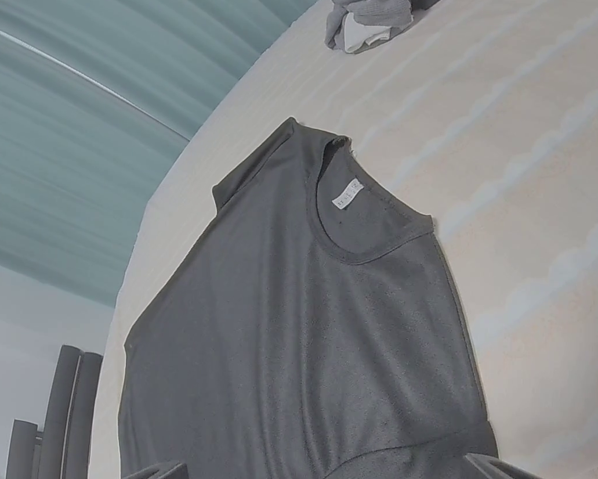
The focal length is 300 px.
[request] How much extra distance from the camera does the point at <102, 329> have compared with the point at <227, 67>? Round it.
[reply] roughly 79cm
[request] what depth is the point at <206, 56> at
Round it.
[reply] roughly 140cm
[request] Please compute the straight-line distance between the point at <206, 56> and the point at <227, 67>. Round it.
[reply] roughly 12cm
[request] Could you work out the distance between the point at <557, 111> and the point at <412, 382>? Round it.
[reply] roughly 22cm
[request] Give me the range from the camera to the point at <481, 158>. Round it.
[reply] roughly 20cm
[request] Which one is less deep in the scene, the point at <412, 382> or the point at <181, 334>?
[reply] the point at <412, 382>
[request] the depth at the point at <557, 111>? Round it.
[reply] roughly 17cm
